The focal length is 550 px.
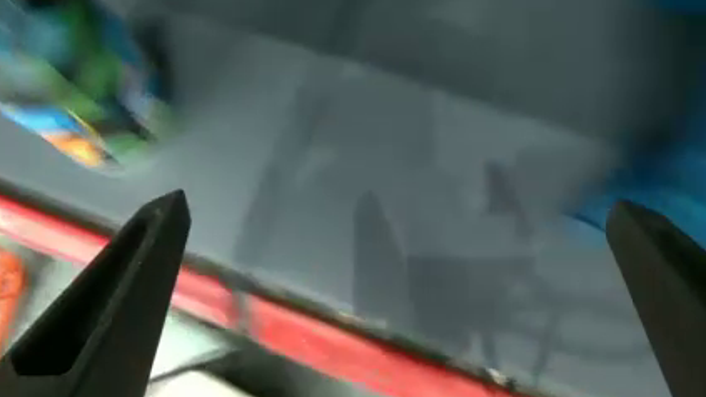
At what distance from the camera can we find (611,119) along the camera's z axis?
0.919 ft

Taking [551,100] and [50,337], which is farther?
[551,100]

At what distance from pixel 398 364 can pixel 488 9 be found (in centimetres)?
19.4

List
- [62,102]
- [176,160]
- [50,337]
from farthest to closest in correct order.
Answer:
[176,160] → [62,102] → [50,337]

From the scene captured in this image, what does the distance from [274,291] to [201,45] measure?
0.473 ft

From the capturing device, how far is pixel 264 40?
30.9 cm

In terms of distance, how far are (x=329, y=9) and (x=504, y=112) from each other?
0.112 m

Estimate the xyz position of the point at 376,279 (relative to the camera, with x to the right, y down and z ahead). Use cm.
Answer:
(1.2, 3.9, 26.5)

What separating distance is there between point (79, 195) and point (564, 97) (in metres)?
0.258

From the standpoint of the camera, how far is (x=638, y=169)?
0.842 ft

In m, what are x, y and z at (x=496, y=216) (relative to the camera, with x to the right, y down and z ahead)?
(0.071, 0.009, 0.270)

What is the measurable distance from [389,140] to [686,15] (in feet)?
0.563

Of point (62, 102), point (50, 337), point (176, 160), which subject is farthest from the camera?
point (176, 160)

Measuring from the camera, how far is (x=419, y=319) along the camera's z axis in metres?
0.259

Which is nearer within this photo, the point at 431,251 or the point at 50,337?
the point at 50,337

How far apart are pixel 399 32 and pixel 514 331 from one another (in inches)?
6.60

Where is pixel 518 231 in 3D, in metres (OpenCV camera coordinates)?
(0.081, 0.016, 0.268)

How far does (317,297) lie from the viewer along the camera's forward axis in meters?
0.265

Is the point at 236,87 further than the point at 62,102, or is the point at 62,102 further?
the point at 236,87

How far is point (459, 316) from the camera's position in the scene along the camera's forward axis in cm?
25.8

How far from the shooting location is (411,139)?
0.935ft

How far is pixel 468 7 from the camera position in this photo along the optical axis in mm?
304

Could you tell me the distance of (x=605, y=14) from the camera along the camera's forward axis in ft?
0.975
